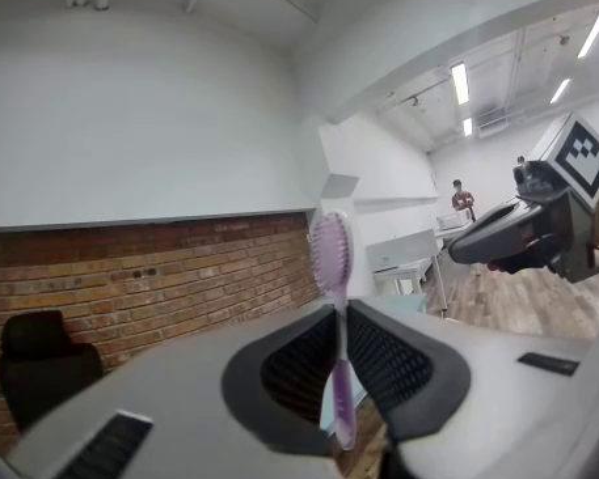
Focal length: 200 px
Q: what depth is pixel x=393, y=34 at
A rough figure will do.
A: It's about 794 mm away.
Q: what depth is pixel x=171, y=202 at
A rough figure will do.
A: It's about 852 mm away.
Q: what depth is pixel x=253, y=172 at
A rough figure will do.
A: It's about 1181 mm away.
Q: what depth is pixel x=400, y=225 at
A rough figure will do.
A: It's about 2715 mm away.
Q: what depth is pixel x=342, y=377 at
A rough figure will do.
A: It's about 108 mm away.
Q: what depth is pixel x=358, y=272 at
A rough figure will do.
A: It's about 1571 mm away.
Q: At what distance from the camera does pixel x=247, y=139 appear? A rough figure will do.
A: Close to 1167 mm.
